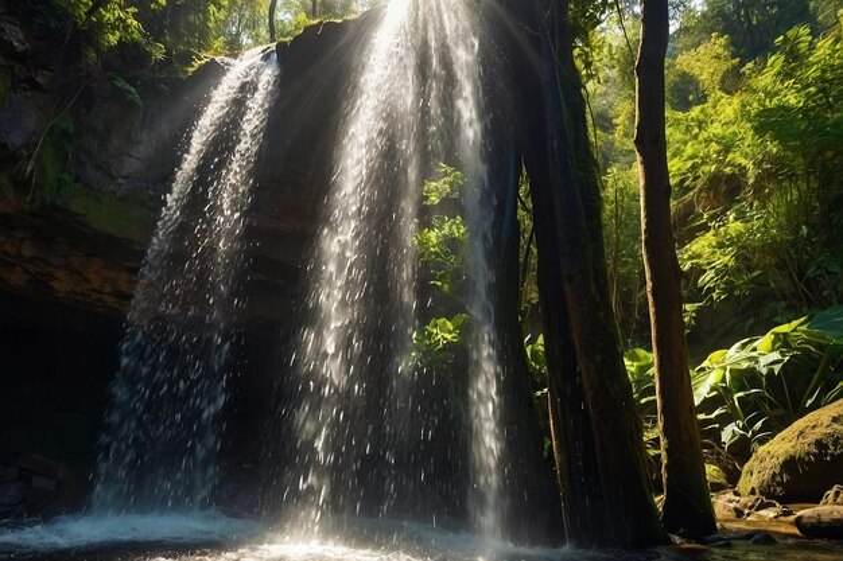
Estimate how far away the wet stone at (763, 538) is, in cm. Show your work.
Opposite edges: (749, 540), (777, 541)
Actual size ≈ 20.3 cm
Size in pixels = √((777 - 749)² + (541 - 540)²) = 28 px
Focal length ≈ 580 px
Distance from the camera = focal length · actual size / size in pixels = 580 · 20.3 / 28 = 420.5 cm
